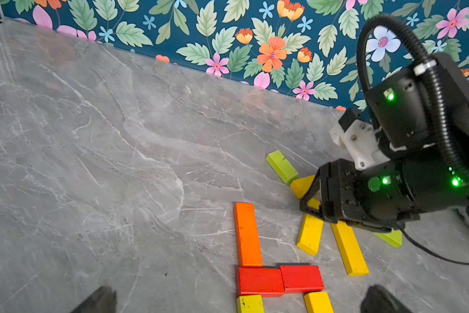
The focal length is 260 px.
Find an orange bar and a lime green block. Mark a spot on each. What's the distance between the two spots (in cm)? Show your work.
Orange bar: pixel (246, 225), depth ~ 36.7 cm
Lime green block: pixel (276, 159), depth ~ 47.7 cm
Difference in the image plane ~ 10.2 cm
Depth difference = 47.7 - 36.7 = 11.0 cm
Total distance = sqrt(difference in the image plane**2 + depth difference**2) = sqrt(10.2**2 + 11.0**2) = 15.0 cm
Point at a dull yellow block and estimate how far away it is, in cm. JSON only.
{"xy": [353, 257], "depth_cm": 39.3}
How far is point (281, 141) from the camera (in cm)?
53.9
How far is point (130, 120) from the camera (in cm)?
44.1
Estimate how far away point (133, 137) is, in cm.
42.0
